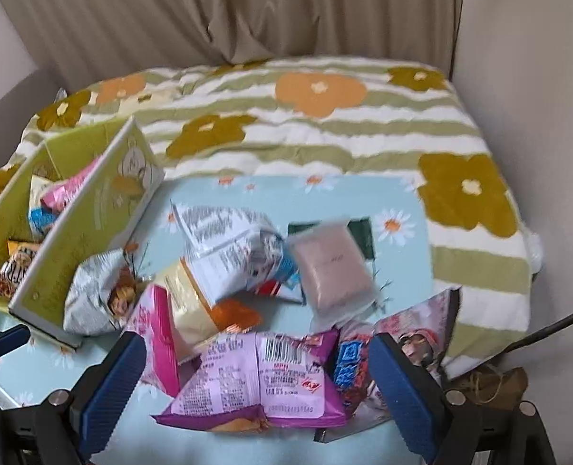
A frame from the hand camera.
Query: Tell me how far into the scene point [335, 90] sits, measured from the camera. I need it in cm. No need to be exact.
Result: 82 centimeters.
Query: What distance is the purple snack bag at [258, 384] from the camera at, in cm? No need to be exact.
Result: 17 centimeters.
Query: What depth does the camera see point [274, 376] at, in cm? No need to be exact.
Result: 17 centimeters.
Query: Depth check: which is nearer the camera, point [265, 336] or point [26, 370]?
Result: Point [265, 336].
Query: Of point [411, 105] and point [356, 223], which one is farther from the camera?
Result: Point [411, 105].
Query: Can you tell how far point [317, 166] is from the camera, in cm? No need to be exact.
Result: 67 centimeters.
